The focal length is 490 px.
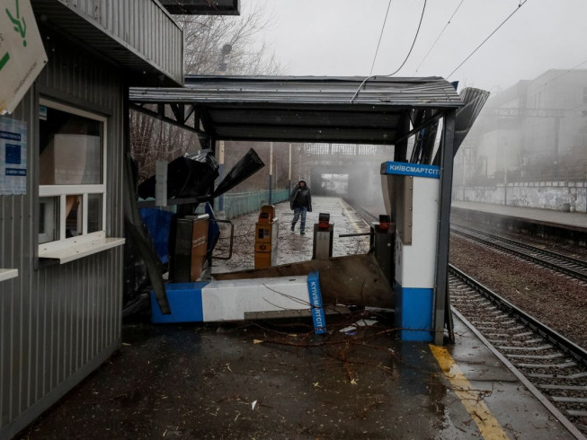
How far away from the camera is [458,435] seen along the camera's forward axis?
374 cm

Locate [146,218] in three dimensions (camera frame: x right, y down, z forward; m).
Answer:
(-2.25, -0.02, 7.54)

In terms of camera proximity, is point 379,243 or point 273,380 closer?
point 273,380

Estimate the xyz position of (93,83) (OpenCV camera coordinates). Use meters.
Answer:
(-1.87, -1.28, 4.64)

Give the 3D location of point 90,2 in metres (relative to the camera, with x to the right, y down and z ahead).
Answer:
(-1.40, -1.51, 3.42)

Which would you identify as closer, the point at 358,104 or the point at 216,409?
the point at 216,409

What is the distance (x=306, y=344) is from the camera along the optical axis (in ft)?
18.9

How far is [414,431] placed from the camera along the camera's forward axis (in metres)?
3.79

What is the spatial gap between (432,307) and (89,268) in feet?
12.8

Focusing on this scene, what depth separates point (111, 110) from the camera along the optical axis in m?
5.05

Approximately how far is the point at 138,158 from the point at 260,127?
788 centimetres

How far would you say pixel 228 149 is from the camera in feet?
113

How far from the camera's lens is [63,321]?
423 cm

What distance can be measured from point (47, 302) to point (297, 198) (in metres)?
14.7

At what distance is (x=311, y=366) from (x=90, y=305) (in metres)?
2.27

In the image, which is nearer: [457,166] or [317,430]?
[317,430]

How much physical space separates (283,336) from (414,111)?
394 cm

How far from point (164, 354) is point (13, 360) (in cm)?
202

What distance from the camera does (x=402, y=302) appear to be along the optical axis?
19.8ft

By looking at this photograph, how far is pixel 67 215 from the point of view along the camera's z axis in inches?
178

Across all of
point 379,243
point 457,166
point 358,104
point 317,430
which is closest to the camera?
point 317,430

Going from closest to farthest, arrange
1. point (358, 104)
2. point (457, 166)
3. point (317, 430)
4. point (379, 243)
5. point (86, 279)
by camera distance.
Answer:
1. point (317, 430)
2. point (86, 279)
3. point (358, 104)
4. point (379, 243)
5. point (457, 166)

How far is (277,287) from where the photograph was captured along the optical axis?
20.3 feet
